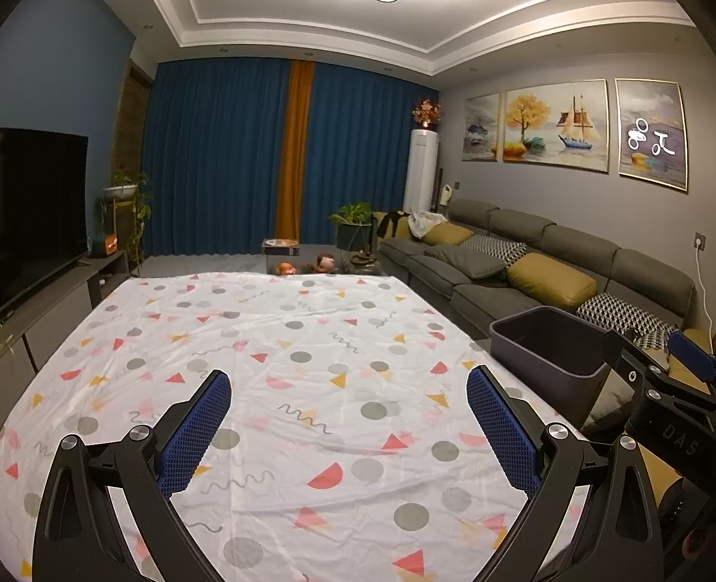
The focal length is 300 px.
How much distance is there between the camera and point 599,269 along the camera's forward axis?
140.8 cm

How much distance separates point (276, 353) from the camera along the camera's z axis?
0.422 meters

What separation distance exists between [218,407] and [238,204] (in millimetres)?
3321

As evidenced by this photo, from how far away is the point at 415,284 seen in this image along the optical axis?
7.393ft

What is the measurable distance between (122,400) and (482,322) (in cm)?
157.4

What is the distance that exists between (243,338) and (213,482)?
0.888 feet

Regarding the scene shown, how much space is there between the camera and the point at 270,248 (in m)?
1.812

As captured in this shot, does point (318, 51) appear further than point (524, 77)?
Yes

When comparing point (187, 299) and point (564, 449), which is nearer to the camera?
point (564, 449)

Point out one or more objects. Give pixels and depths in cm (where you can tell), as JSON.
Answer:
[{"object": "table", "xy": [305, 351], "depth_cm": 43.7}, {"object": "large TV", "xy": [17, 216]}, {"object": "dark grey bin", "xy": [540, 317], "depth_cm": 55.8}]

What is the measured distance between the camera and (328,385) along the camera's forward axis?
368mm

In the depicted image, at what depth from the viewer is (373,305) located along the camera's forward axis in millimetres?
635

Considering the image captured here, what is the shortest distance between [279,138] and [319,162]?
21.92 inches

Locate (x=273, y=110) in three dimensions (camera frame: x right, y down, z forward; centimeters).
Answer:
(-93.0, -203.7, 273.1)

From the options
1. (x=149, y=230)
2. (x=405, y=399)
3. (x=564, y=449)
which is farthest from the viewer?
(x=149, y=230)

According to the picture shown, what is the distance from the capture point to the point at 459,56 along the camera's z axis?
2181 millimetres

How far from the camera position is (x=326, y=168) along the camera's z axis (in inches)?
124.95

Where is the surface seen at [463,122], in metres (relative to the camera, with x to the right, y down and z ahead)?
(1.255, -1.980, 2.859)
